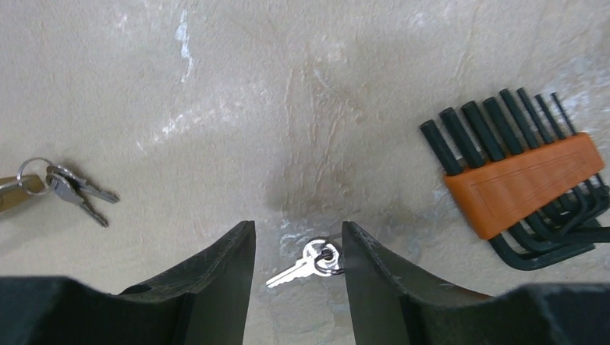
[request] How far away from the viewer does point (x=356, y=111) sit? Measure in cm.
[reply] 14.3
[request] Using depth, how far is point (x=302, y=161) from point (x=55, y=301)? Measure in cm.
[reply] 12.6
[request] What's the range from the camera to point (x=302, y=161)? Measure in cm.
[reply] 15.5
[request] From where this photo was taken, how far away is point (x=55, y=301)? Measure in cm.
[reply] 3.2
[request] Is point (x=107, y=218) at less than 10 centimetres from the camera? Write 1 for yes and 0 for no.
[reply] 0
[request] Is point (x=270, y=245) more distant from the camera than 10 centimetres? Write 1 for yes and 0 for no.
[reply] 1
